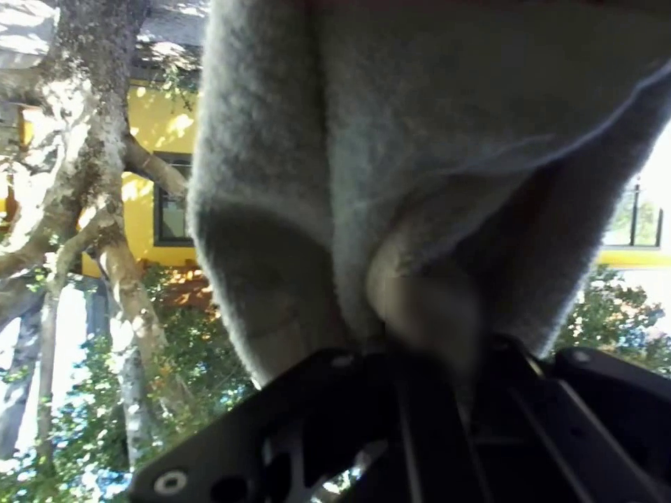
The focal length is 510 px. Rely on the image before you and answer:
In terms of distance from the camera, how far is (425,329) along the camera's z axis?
12.7 centimetres

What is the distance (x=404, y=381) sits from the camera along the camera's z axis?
10.5 cm

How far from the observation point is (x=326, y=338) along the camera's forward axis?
0.157 meters

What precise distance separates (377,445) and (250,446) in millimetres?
42

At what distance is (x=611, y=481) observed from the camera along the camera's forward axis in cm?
7.4

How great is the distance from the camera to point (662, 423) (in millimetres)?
102

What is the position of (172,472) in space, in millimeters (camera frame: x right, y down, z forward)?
(-27, 37, 86)

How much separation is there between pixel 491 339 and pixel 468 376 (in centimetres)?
1.2

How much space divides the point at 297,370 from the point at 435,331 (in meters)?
0.036

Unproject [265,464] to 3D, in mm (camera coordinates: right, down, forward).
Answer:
(-13, 38, 92)

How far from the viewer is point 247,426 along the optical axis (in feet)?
0.319

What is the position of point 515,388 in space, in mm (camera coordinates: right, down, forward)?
(36, 27, 101)

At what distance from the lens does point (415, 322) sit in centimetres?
12.8

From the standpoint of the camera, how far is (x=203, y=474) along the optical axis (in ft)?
0.281

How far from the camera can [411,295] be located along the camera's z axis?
0.426 feet
